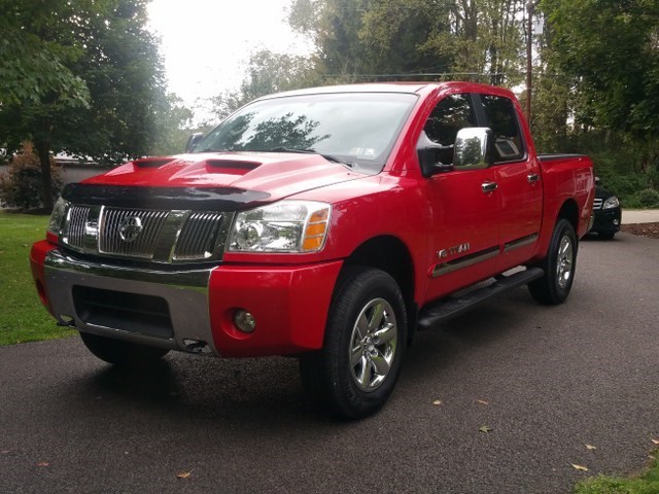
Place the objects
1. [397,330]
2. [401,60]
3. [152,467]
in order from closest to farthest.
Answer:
[152,467] < [397,330] < [401,60]

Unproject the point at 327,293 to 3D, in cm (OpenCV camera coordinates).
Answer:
(-1, 24, 357)

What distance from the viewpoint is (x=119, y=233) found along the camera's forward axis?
3.78m

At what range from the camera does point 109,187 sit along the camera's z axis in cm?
391

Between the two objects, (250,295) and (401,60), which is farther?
(401,60)

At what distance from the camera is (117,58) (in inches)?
1141

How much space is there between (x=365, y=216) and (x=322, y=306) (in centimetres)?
59

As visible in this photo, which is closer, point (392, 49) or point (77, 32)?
point (77, 32)

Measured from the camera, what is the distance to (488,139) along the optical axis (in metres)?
4.58

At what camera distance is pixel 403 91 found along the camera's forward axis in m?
5.02

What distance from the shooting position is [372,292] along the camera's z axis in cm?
388

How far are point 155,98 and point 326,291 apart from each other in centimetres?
2879

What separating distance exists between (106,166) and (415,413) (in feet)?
98.4

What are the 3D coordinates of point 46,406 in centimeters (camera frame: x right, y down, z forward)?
(-169, 95, 419)

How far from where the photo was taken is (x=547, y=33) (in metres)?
33.6

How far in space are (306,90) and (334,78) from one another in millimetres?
33924

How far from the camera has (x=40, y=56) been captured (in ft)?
30.4

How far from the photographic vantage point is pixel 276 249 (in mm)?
3477

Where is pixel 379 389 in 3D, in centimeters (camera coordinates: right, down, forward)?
(29, 83, 405)

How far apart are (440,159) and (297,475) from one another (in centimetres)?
242

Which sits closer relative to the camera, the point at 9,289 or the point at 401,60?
the point at 9,289

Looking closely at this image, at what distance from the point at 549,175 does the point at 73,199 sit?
4.16 m

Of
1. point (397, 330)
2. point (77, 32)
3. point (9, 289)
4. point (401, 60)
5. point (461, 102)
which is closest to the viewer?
point (397, 330)
